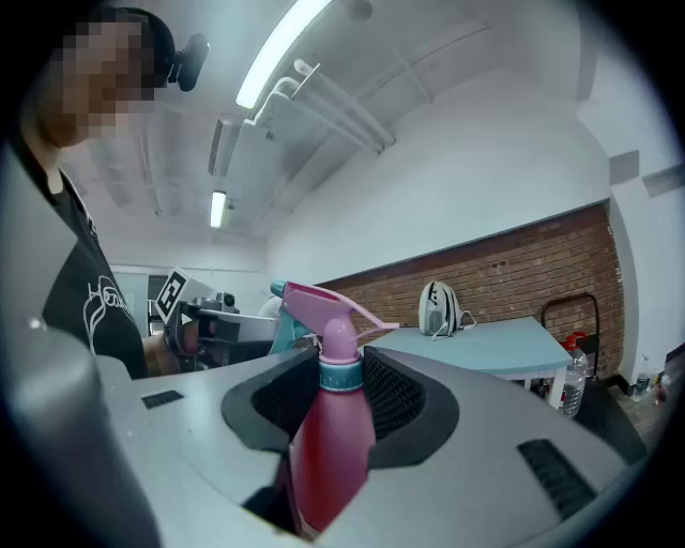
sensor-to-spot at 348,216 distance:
2.0 m
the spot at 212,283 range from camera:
3.1 m
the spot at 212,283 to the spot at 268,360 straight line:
4.2 m
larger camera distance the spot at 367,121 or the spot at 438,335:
The spot at 367,121
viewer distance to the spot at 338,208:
2.1 m
